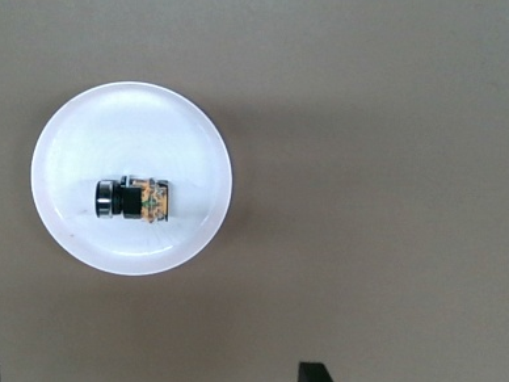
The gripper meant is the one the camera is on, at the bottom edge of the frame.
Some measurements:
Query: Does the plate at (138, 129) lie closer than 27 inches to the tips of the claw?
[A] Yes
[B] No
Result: [A] Yes
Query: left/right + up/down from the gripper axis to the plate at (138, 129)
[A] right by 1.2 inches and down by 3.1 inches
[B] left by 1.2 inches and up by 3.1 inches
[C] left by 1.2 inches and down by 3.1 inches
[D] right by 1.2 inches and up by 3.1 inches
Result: [B] left by 1.2 inches and up by 3.1 inches
